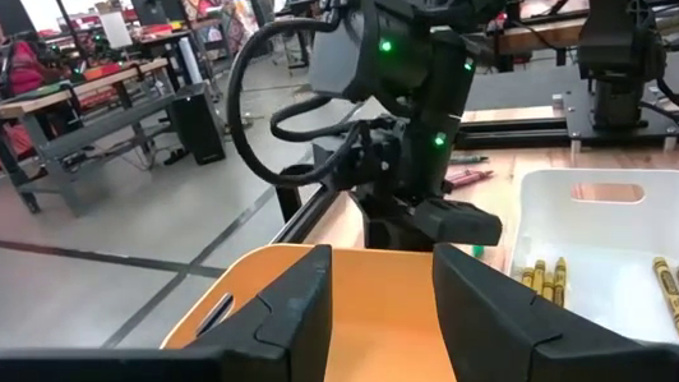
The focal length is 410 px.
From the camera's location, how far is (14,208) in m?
3.411

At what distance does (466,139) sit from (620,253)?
12.51 inches

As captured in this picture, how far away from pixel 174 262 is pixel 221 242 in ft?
0.856

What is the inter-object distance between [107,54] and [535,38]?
3.370 meters

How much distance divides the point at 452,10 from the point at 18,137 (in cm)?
386.1

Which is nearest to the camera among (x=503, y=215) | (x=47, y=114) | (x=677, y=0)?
(x=503, y=215)

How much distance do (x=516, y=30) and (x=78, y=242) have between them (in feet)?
9.010

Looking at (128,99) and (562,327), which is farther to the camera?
(128,99)

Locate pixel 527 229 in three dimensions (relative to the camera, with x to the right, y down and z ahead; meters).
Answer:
(0.174, 0.036, 0.377)

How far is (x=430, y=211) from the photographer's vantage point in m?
0.273

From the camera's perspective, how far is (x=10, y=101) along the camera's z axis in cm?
274.2

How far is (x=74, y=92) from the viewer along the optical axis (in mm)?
2909

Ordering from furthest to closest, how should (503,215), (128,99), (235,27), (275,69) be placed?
(275,69) > (235,27) > (128,99) > (503,215)

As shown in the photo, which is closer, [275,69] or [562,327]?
[562,327]

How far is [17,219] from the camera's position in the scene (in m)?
3.197

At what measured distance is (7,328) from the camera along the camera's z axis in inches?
76.59

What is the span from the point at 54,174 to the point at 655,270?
337.9 cm

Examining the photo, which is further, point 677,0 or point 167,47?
point 167,47

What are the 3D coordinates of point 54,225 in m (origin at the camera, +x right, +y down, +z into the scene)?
(-2.033, 0.247, 2.967)

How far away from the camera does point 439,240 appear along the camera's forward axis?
0.266m

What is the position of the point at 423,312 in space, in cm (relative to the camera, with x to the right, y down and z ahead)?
(6.5, 9.4, 31.7)

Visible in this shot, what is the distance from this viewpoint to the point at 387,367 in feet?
1.021

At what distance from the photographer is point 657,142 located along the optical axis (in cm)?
52.6
